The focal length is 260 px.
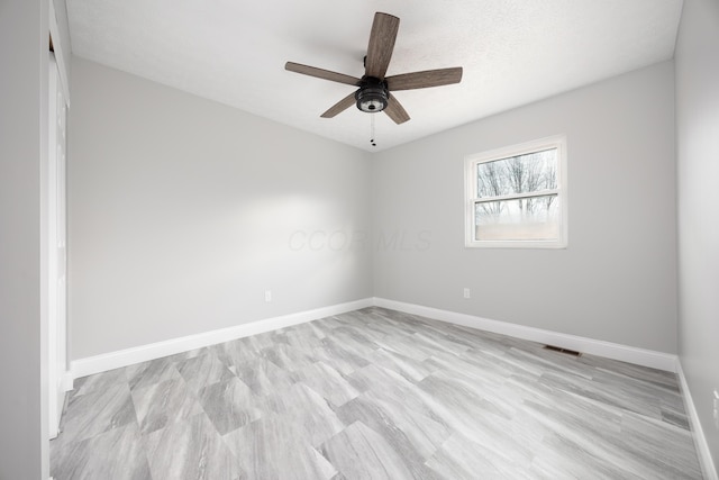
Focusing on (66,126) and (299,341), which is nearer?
(66,126)

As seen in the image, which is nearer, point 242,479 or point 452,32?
point 242,479

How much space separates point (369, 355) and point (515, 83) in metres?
3.07

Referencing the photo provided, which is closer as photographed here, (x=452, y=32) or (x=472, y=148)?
(x=452, y=32)

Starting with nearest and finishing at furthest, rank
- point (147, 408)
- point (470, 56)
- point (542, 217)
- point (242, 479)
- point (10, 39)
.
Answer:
point (10, 39), point (242, 479), point (147, 408), point (470, 56), point (542, 217)

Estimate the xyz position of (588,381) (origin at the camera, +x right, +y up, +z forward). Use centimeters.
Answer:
(181, -112, 208)

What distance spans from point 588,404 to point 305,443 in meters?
1.90

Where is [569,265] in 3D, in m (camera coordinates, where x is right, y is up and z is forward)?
(2.19, -0.27, 2.74)

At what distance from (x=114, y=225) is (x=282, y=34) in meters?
2.23

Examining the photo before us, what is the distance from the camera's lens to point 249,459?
135 cm

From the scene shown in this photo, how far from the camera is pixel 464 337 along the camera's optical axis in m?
3.07

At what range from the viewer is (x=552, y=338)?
9.16ft

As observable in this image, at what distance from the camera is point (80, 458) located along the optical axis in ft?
4.45

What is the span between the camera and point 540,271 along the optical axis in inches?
115

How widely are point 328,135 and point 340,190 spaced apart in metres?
0.85

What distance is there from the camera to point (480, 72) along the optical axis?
243 centimetres

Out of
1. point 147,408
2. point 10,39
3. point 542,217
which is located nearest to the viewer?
point 10,39

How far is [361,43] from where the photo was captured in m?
2.10

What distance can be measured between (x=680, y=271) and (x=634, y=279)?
1.10 feet

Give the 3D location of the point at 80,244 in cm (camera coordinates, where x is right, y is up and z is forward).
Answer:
(-239, -4, 225)

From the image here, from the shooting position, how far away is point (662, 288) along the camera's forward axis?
89.4 inches

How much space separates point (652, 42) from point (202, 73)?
12.5 ft

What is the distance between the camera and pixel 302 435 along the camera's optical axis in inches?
59.8
